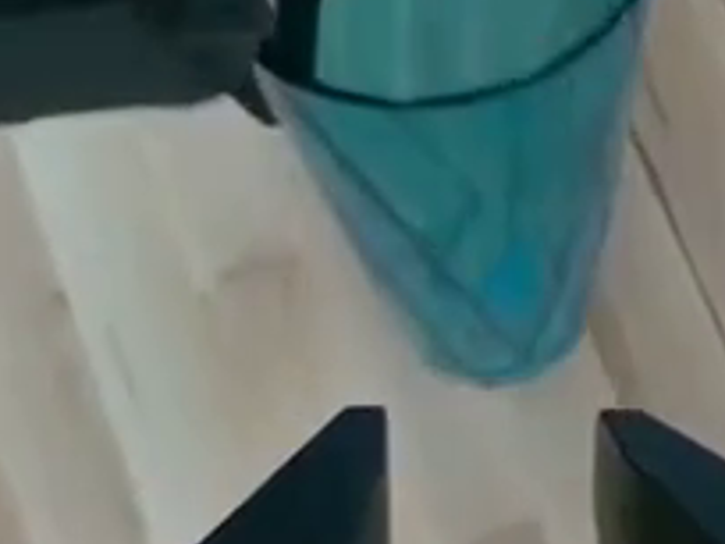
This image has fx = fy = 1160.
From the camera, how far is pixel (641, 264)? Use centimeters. 42.8 cm.
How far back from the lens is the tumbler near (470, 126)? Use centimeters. 21.4 cm.
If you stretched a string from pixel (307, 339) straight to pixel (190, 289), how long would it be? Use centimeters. 4.9 cm.
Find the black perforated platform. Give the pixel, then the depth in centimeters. I'd need a view that shows the black perforated platform, and this one doesn't.
